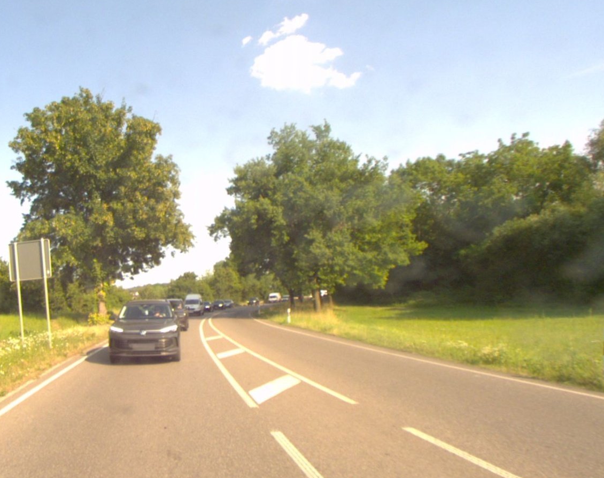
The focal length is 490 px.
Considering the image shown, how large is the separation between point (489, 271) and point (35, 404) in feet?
173

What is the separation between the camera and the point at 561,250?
46104mm

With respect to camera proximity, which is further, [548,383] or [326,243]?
[326,243]

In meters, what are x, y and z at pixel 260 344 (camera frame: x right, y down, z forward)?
(-1.60, 3.84, 17.88)

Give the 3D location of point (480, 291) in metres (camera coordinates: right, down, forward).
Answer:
(17.41, 5.99, 59.14)

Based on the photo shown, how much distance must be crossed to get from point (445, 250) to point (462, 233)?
9.02 feet

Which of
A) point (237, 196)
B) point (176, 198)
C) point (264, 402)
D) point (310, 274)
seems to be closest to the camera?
point (264, 402)

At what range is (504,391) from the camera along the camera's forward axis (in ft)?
32.1

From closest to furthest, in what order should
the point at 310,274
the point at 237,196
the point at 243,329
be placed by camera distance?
1. the point at 243,329
2. the point at 310,274
3. the point at 237,196

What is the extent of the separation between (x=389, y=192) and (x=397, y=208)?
1748 mm

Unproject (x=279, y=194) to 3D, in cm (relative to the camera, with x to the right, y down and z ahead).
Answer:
(-206, -313, 3670)

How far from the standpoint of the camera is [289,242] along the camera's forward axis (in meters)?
41.2

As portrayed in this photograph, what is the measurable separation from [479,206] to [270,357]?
56208mm

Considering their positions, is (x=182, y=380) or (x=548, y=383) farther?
(x=548, y=383)

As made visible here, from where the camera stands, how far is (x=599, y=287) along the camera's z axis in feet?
147

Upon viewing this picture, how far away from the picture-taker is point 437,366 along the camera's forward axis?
13103 millimetres

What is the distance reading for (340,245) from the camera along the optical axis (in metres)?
38.8

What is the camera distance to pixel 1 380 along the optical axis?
8.51 m

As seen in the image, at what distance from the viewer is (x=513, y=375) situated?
11589mm

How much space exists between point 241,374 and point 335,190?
27.0 m

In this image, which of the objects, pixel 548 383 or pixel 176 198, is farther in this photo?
pixel 176 198

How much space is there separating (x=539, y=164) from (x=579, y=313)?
28540 mm

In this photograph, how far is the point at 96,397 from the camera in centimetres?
762
